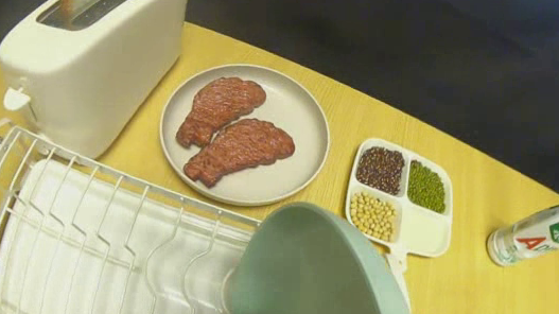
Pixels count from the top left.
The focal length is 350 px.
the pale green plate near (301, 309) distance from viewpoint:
19.6 cm.
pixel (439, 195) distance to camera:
44.0 cm.
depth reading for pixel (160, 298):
29.1 cm.
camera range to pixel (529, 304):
38.4 cm.
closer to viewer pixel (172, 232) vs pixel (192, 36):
Pixel (172, 232).
